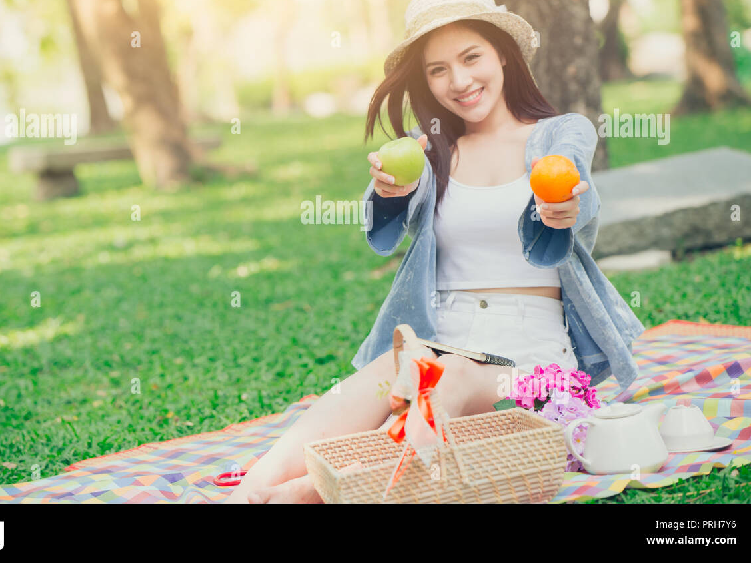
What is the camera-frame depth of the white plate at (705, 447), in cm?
301.4
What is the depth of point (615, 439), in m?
2.863
